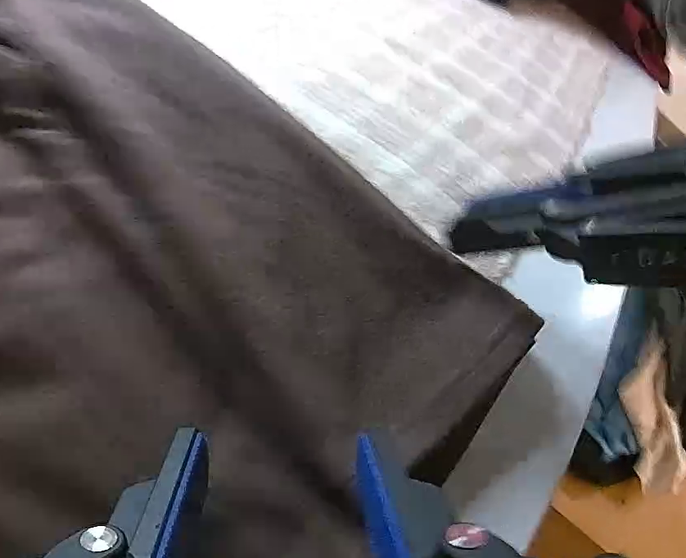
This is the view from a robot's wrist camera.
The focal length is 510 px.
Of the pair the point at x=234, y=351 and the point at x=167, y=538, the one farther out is the point at x=234, y=351.
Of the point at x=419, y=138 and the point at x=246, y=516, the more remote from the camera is the point at x=419, y=138.
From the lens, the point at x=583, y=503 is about 0.584m away.
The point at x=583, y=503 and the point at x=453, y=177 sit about 0.554m from each other.
